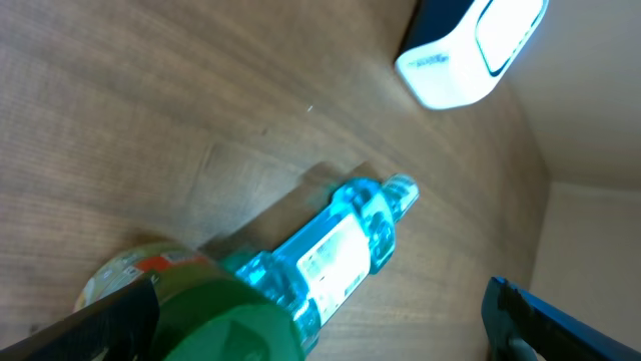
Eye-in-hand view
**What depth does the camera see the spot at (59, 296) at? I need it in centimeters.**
It's roughly 14.0 centimeters from the lens.

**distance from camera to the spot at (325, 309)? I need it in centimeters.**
Close to 21.4 centimeters.

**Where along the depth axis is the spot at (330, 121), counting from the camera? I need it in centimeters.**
Maybe 24.5 centimeters.

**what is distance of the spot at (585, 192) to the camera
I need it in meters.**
The depth is 0.828 meters.

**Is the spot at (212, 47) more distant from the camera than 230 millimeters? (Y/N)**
N

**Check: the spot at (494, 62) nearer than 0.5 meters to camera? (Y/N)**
Y

